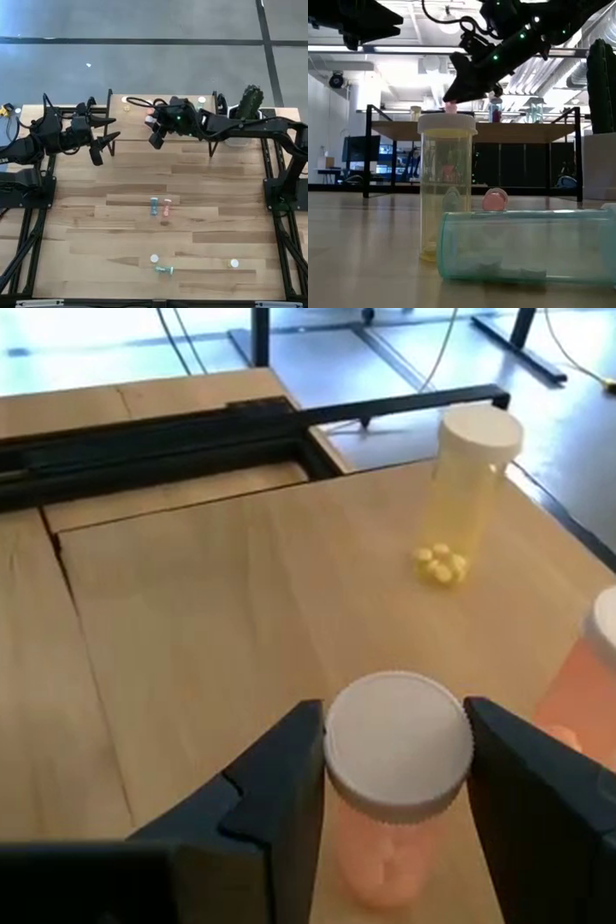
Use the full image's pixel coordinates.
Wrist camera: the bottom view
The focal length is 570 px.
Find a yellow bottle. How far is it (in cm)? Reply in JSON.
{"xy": [471, 470], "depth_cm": 17.9}
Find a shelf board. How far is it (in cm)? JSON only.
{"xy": [195, 608], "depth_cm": 19.4}
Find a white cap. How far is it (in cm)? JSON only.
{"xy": [392, 746], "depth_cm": 9.3}
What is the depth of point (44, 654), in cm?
34.9
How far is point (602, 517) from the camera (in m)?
2.021
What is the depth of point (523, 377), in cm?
272.4
